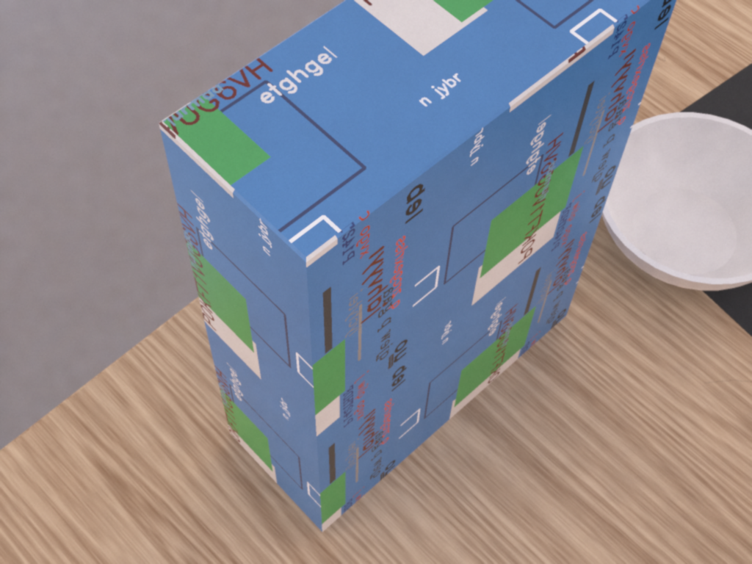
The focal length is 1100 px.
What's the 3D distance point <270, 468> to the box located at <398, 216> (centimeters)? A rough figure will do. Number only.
20

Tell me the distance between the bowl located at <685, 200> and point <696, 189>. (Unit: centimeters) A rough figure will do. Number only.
1

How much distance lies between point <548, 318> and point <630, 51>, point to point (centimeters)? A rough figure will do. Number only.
18

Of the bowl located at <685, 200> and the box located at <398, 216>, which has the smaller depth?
box

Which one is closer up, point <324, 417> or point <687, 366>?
point <324, 417>

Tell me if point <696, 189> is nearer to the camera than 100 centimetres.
yes

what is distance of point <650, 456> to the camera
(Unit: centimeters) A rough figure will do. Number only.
48

